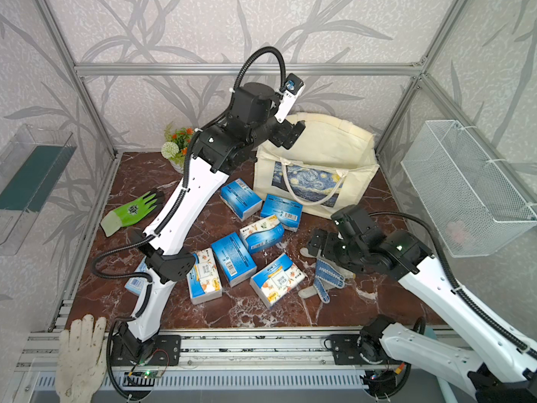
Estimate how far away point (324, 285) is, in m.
0.85
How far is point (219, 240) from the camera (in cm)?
88.8
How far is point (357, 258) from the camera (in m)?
0.58
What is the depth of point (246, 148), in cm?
49.4
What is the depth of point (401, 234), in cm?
52.0
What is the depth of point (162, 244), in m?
0.49
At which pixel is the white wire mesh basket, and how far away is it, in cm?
(474, 205), 63.7 cm
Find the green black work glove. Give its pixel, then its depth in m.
(138, 210), 1.022 m
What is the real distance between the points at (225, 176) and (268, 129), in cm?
14.7
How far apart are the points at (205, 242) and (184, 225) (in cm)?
47.1
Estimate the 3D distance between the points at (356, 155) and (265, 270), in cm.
48.5
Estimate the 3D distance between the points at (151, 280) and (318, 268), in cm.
53.7
